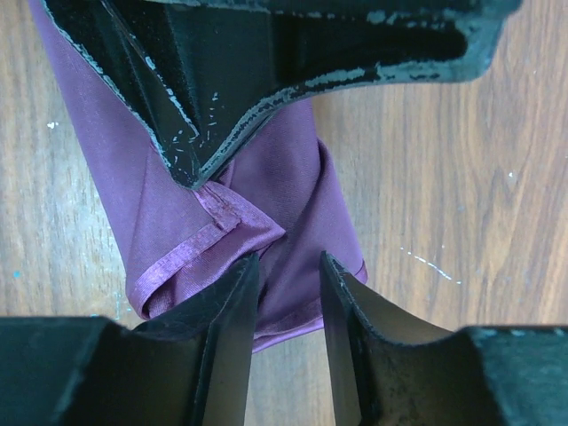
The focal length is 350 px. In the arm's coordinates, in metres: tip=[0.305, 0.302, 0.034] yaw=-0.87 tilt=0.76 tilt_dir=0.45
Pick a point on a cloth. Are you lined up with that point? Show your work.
Cloth: pixel (277, 204)
Spot straight below the gripper: (286, 258)
Error right in the image ≈ -0.003 m
Error up in the image ≈ 0.023 m
Image right, in the arm's axes = (cos(yaw), sin(yaw)) = (cos(-0.87), sin(-0.87)) = (0.645, -0.764)
Image up, in the arm's axes = (-sin(yaw), cos(yaw)) = (0.764, 0.645)
Move = error right × image right + error up × image up = -0.003 × (0.645, -0.764) + 0.023 × (0.764, 0.645) = (0.016, 0.017) m
Target = tip + move = (0.305, 0.302) + (0.016, 0.017) = (0.321, 0.319) m
Distance to move = √(0.016² + 0.017²) = 0.023 m
Lined up (within 0.02 m)? 0.023 ≥ 0.02, so no
